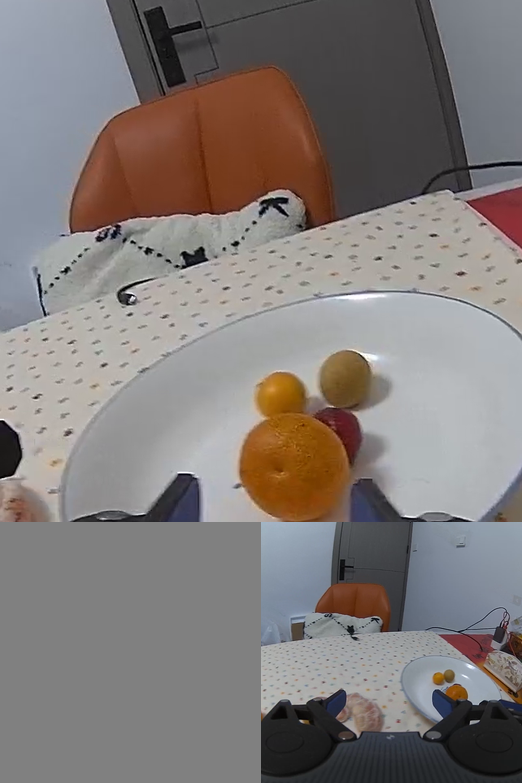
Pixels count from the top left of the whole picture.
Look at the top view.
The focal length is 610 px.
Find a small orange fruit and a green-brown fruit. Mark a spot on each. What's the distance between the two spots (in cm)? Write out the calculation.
Small orange fruit: pixel (282, 395), depth ≈ 27.4 cm
Green-brown fruit: pixel (346, 379), depth ≈ 28.0 cm
Gap across the image ≈ 3.0 cm
Depth gap = 28.0 − 27.4 = 0.6 cm
Distance = √(gap across the image² + depth gap²) = √(3.0² + 0.6²) = 3.1 cm
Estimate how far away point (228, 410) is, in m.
0.311
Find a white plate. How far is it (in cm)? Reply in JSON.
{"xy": [459, 361], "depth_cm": 26.6}
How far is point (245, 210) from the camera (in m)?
0.878
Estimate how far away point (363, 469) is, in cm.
25.0
